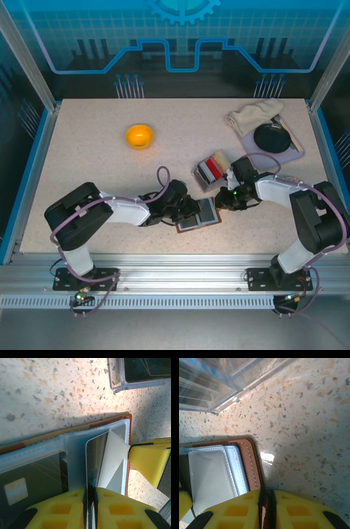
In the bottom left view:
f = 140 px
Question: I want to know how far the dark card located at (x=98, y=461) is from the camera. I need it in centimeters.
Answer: That's 10.3 centimeters.

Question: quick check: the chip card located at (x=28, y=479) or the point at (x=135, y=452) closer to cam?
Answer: The chip card located at (x=28, y=479) is closest.

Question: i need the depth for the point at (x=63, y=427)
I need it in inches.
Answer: Its depth is about 3.3 inches.

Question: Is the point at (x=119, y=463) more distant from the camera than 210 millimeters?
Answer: no

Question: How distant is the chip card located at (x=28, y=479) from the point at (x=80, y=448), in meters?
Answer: Straight line: 0.036 meters.

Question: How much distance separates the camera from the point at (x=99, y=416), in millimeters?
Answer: That's 104 millimeters.

